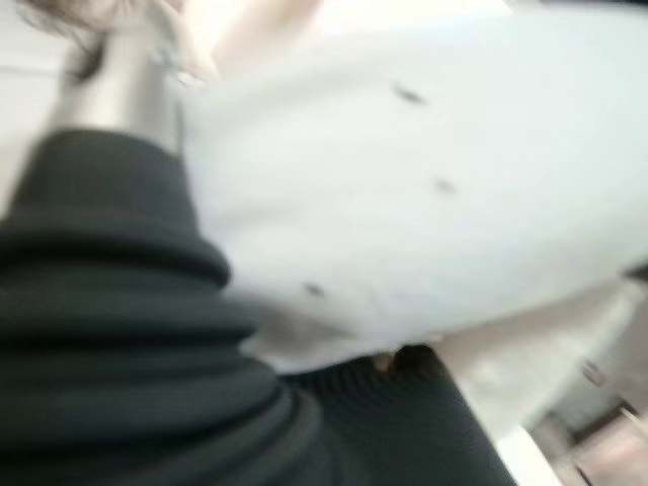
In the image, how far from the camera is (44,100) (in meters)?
0.400
